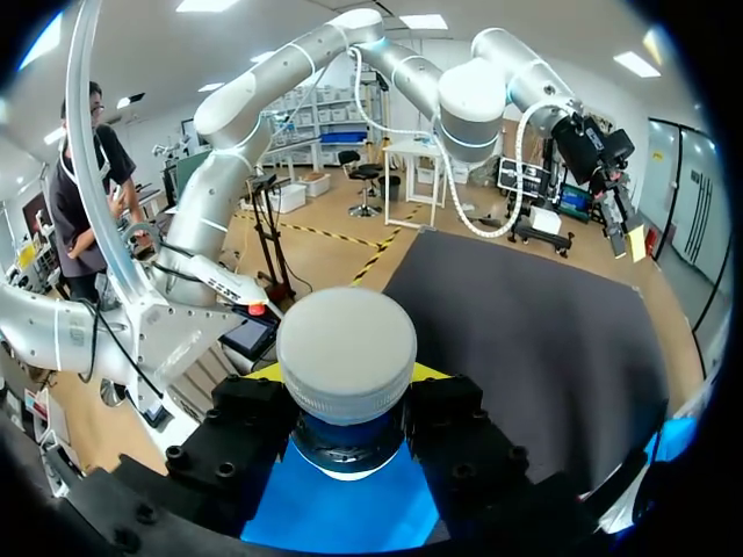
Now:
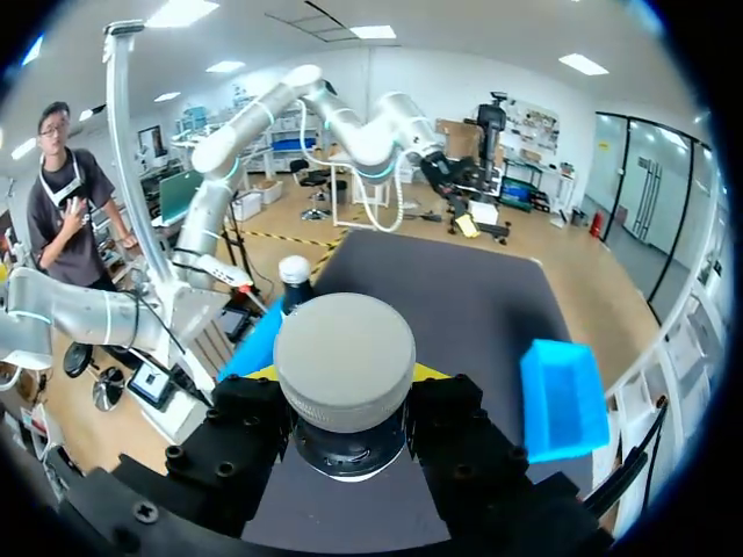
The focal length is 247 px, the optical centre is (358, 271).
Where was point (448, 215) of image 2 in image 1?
[507, 220]
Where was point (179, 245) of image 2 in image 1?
[166, 239]
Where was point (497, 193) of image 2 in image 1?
[555, 200]
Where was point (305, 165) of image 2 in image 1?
[356, 157]
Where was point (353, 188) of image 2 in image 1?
[407, 185]
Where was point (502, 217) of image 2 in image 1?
[564, 227]
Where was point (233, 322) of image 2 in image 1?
[256, 334]
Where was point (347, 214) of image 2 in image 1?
[400, 212]
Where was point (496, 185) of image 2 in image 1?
[555, 191]
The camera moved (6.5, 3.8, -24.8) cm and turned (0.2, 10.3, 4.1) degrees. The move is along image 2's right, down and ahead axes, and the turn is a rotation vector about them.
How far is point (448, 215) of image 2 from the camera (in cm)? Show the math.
Match in image 1: (507, 220)
Lens distortion: too large to triangulate
Estimated depth ≈ 291.8 cm
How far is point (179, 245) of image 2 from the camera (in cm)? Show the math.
Match in image 1: (166, 239)
Lens distortion: too large to triangulate
Estimated depth ≈ 53.6 cm
